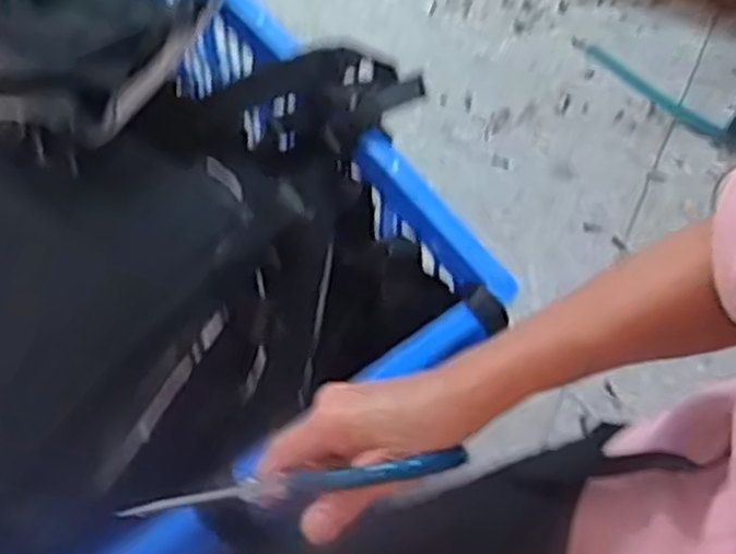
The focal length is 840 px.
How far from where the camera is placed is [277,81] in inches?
34.05

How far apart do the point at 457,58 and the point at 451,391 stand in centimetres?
112.0

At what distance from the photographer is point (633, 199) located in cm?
131.5

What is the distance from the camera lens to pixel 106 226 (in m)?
0.805

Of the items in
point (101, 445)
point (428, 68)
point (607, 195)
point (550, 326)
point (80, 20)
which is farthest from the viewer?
point (428, 68)

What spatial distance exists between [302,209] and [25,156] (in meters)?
0.270

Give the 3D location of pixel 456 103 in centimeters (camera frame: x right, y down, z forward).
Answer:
(15.1, -29.6, 143.4)

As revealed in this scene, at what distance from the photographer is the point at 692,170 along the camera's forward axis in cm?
134.6

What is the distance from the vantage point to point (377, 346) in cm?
93.2

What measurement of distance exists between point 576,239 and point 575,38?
40.7 centimetres

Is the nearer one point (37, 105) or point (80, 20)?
point (37, 105)

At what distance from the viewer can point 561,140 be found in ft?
4.526

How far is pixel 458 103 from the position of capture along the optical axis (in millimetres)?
1432

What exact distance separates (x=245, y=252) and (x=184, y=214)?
2.83 inches

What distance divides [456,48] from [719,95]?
1.468 feet

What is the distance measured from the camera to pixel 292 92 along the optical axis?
86.8 cm

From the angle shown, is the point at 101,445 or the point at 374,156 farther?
the point at 374,156

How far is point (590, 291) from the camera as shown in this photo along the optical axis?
0.460 metres

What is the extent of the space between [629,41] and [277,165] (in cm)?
88.1

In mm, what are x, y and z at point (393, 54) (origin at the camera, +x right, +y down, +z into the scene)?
(45, -399, 1505)

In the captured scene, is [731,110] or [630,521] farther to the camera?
[731,110]

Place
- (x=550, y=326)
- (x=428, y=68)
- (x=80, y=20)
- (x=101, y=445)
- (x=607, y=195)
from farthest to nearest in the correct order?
(x=428, y=68), (x=607, y=195), (x=80, y=20), (x=101, y=445), (x=550, y=326)

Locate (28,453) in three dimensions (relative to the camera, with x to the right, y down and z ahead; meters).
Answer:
(-0.294, 0.153, 0.724)
